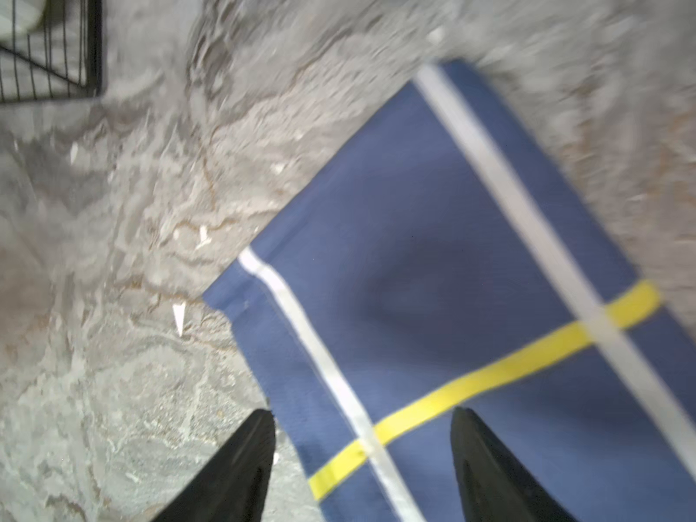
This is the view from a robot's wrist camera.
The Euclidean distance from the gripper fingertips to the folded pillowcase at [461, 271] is 0.072 metres.
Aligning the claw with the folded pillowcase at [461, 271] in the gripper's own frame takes 0.041 metres to the right and 0.023 metres up.
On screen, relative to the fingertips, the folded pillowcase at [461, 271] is higher.
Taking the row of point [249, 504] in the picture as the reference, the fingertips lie above it.
